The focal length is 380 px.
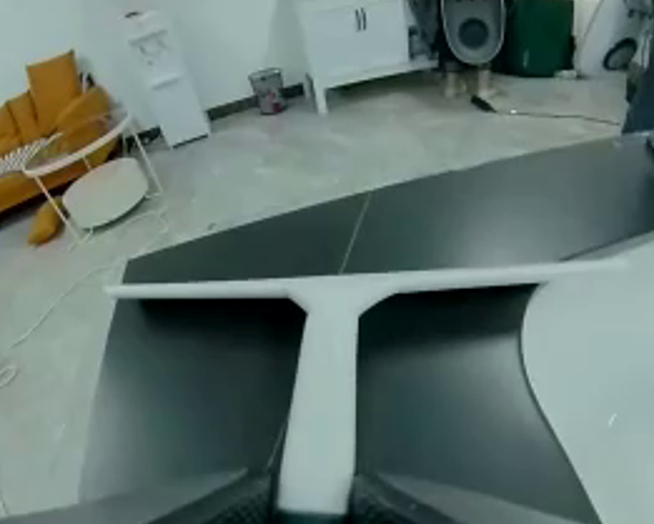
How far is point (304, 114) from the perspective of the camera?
2.289m

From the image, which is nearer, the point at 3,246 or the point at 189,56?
the point at 3,246

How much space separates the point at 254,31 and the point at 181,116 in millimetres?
744

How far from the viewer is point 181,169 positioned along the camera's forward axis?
202.9 cm

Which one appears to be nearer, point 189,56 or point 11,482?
point 11,482

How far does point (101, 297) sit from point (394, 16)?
2124mm

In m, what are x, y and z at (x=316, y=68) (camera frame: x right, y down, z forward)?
(-0.054, -1.133, 2.088)

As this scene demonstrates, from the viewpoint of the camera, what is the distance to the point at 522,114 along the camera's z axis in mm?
1904

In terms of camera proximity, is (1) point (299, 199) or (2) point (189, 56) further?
(2) point (189, 56)

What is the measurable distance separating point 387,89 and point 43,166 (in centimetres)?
205.8

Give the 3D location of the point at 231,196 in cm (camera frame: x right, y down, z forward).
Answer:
(-44.1, -30.6, 171.2)

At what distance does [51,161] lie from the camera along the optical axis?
1.505 m

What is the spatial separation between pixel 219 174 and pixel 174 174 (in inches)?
12.60

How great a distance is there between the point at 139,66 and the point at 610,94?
292.1 cm

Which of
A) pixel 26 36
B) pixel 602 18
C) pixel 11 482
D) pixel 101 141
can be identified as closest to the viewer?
pixel 11 482

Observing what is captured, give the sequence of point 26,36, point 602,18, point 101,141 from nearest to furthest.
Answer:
point 602,18 < point 101,141 < point 26,36

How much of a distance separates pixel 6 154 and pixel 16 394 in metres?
1.861

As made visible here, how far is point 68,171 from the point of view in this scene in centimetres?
185.7

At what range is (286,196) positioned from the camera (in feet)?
5.377

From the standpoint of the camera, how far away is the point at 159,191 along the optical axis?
1876 millimetres

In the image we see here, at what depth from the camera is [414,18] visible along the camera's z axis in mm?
2008

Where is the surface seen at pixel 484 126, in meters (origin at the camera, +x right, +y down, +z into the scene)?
(0.820, -0.708, 1.840)

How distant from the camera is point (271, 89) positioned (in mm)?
2322
